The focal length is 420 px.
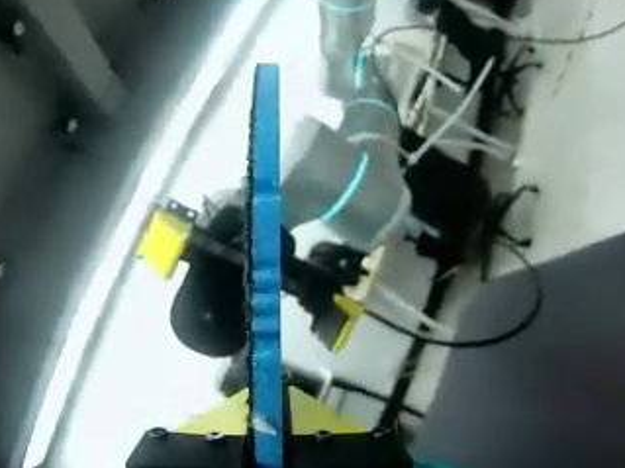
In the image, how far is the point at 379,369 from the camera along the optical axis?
3072 mm

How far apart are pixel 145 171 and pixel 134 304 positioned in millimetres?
1069

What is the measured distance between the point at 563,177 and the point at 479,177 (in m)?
0.53

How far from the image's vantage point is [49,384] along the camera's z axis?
93.98 inches

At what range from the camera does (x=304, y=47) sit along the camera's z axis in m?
3.67

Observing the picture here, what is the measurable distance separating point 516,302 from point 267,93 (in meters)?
0.71

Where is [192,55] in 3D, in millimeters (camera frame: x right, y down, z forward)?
(-1012, -1556, 3248)

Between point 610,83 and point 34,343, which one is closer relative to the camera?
point 610,83

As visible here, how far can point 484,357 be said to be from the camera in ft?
2.33

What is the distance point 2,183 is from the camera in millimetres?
2290

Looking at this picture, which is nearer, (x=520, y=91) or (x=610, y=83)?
(x=610, y=83)

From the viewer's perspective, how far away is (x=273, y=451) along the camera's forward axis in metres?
0.08

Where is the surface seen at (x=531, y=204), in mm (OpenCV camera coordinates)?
(1333, -176, 2254)

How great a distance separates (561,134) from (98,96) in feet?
10.18

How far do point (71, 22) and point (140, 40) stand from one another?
1312 millimetres

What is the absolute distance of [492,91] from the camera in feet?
10.56

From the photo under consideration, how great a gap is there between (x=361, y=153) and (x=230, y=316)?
26.4 centimetres

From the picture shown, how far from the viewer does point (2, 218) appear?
7.899 feet

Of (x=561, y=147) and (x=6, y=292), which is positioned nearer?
(x=561, y=147)

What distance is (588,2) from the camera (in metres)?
1.98

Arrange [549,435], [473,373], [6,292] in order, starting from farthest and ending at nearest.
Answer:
1. [6,292]
2. [473,373]
3. [549,435]

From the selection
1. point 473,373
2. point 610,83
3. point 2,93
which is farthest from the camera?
point 2,93

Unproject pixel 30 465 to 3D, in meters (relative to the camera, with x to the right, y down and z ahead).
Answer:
(-2.161, 1.836, 2.302)
